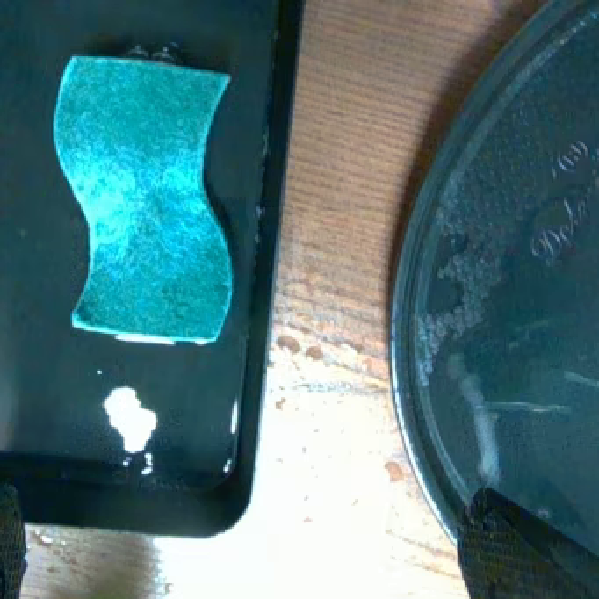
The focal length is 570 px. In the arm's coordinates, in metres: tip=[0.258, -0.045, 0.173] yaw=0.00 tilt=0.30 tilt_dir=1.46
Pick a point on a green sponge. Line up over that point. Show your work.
Green sponge: at (136, 108)
Going straight down, the gripper lands at: (228, 326)
Gap right in the image ≈ -0.039 m
Gap up in the image ≈ 0.094 m
Image right, in the arm's axes = (cos(yaw), sin(yaw)) = (cos(0.00), sin(0.00)) = (1.000, 0.000)
Image up, in the arm's axes = (-sin(yaw), cos(yaw)) = (0.000, 1.000)
Move = gap right · image right + gap up · image up = -0.039 · (1.000, 0.000) + 0.094 · (0.000, 1.000) = (-0.039, 0.094) m
New position = tip + move = (0.258, -0.045) + (-0.039, 0.094) = (0.219, 0.049) m
Length of the move = √((-0.039)² + 0.094²) = 0.102 m
Lined up before the move (within 0.02 m)? 0.102 ≥ 0.02, so no
